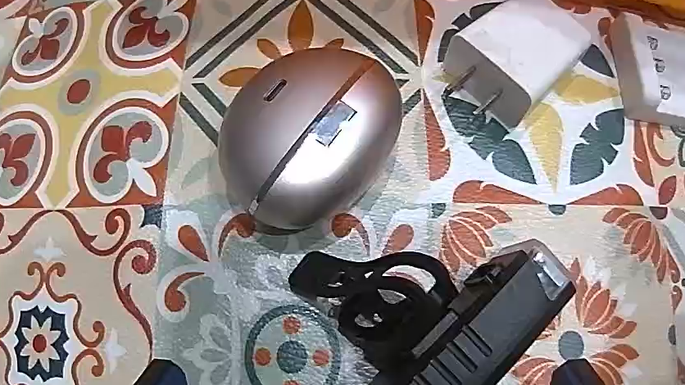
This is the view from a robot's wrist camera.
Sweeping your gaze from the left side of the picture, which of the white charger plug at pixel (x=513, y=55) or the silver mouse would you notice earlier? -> the silver mouse
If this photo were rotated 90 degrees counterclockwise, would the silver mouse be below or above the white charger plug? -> below
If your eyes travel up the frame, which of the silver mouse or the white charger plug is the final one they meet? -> the white charger plug
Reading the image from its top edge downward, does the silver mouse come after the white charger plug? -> yes
